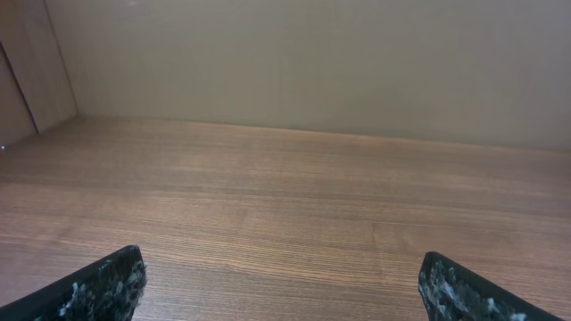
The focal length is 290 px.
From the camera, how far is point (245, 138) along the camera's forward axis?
581mm

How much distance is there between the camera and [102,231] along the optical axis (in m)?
0.343

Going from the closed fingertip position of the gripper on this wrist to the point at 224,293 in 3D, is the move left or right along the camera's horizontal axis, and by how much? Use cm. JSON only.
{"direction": "left", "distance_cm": 5.8}

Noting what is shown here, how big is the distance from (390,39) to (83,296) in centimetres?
58.7

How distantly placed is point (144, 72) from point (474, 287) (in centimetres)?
68.3

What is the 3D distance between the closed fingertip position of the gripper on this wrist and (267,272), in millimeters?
223

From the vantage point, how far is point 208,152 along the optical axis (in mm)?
526

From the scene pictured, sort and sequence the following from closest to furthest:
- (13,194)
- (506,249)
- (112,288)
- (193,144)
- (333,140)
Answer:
(112,288) → (506,249) → (13,194) → (193,144) → (333,140)

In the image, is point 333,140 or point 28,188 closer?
point 28,188

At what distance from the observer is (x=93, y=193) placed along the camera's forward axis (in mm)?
405

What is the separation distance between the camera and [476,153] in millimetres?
563

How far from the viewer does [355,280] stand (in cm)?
29.7

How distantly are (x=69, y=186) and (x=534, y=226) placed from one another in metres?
0.651

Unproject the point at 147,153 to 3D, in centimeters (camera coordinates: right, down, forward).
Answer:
(-24.7, -1.3, 51.4)

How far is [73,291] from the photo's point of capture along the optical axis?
0.064 metres

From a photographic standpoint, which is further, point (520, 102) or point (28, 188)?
point (520, 102)

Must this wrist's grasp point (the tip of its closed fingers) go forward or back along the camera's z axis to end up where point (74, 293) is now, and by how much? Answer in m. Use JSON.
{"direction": "back", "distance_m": 0.031}

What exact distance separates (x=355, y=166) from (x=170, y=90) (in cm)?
42.4

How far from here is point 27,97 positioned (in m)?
0.546

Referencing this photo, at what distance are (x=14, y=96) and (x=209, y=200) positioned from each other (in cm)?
44.1

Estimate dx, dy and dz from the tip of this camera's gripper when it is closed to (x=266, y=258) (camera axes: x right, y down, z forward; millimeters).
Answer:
(-21, 73, 223)

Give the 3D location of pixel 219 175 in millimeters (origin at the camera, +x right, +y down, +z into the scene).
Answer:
(-106, 22, 461)

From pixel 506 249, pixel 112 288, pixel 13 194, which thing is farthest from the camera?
pixel 13 194

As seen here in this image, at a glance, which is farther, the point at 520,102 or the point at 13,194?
the point at 520,102

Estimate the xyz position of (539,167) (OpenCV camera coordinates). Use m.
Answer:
(0.466, 0.011, 0.526)

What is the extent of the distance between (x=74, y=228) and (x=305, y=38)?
477 millimetres

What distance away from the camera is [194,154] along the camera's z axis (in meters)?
0.517
